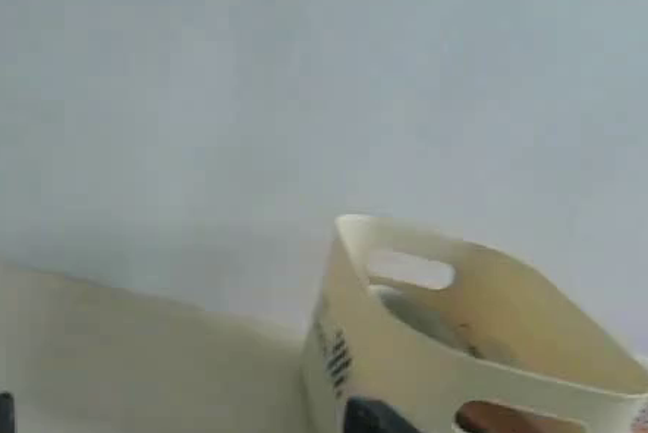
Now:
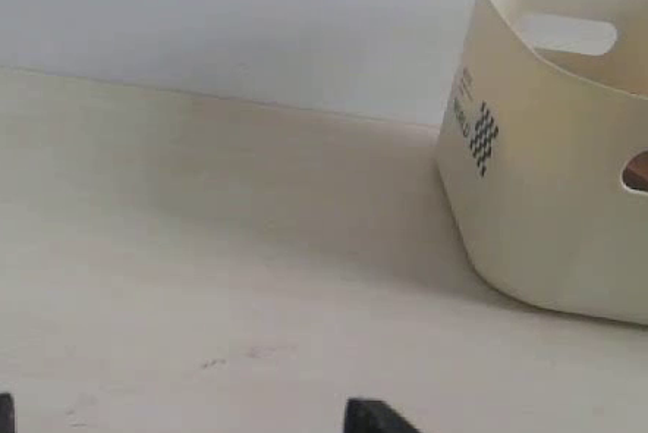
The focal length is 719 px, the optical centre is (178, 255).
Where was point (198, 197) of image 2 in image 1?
[78, 394]
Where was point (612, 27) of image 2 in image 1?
[448, 267]
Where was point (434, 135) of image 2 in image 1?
[299, 344]
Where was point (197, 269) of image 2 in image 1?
out of view
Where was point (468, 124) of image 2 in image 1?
[327, 345]
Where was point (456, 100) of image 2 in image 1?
[318, 320]
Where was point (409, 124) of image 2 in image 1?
[278, 329]
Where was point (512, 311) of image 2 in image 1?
out of view
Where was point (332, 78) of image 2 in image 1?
[211, 281]
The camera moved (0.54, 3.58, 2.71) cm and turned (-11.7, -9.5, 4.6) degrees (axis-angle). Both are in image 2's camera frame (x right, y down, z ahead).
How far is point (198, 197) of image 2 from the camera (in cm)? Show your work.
Same point in image 1: (78, 394)
Lens distortion: small
Corrected for the turn = (78, 394) rotated by (11.7, 9.5, -4.6) degrees = (204, 247)
Shift in y = 247 − 197 = 50 px
Pixels from centre = 247 − 255 = -8 px
Depth = (focal length × move down − pixels from centre × move ahead) ÷ shift = (719 × 3.58 − (-8) × 2.71) ÷ 50 = (2574.02 − (-21.68)) ÷ 50 = 2595.7 ÷ 50 = 51.9 cm
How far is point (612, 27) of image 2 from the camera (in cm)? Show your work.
Same point in image 1: (448, 267)
Lens distortion: too large to triangulate
Estimated depth ≈ 57.3 cm
